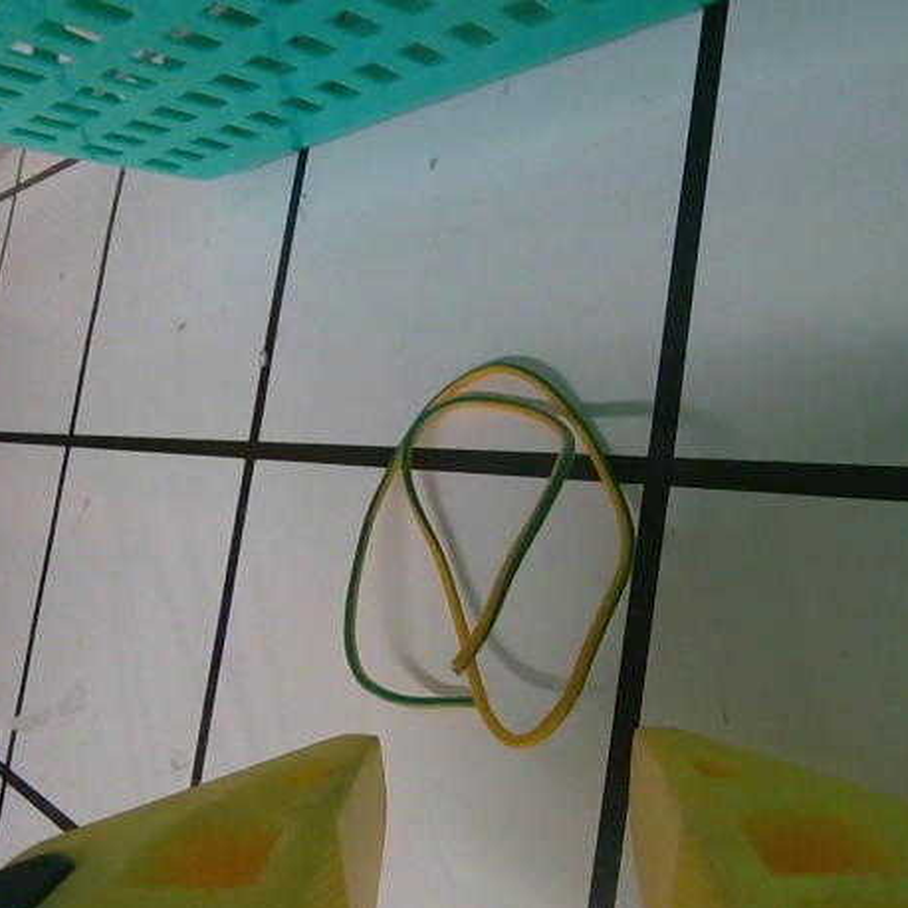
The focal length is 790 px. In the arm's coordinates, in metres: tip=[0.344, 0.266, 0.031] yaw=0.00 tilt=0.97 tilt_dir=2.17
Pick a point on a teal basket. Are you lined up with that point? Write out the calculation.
Teal basket: at (181, 88)
Where the gripper would land if lowered vertically: (592, 763)
Error right in the image ~ -0.048 m
Error up in the image ~ 0.110 m
Image right, in the arm's axes = (cos(yaw), sin(yaw)) = (cos(0.00), sin(0.00)) = (1.000, 0.000)
Image up, in the arm's axes = (-sin(yaw), cos(yaw)) = (0.000, 1.000)
Move = error right * image right + error up * image up = -0.048 * (1.000, 0.000) + 0.110 * (0.000, 1.000) = (-0.048, 0.110) m
Goal = tip + move = (0.344, 0.266) + (-0.048, 0.110) = (0.296, 0.376) m
Length of the move = sqrt((-0.048)**2 + 0.110**2) = 0.120 m
Lined up (within 0.02 m)? 0.120 >= 0.02, so no
